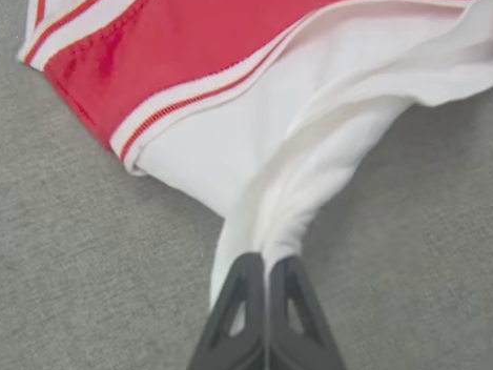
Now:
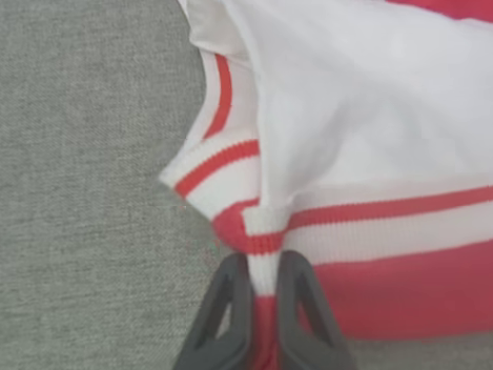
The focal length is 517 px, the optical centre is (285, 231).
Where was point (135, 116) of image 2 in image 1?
[2, 26]
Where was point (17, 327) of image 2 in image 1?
out of view
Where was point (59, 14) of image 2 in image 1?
out of view
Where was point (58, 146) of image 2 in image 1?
out of view
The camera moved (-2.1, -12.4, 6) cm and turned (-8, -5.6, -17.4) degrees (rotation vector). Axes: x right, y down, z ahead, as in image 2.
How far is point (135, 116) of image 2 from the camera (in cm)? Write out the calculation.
Match in image 1: (2, 26)
Lens distortion: small
Without the rotation = (2, 26) rotated by (8, 5.6, 17.4) degrees = (131, -124)
Parallax in y = -124 - 116 = -240 px
Pixels from centre = -124 - 231 = -355 px
Depth = (focal length * move down - pixels from centre * move ahead) / parallax = (517 * (-12.4) - (-355) * 6) / (-240) = (-6410.8 - (-2130)) / (-240) = -4280.8 / (-240) = 17.8 cm
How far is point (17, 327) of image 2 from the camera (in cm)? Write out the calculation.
Match in image 1: out of view, so can't triangulate
Depth ≈ 14.6 cm
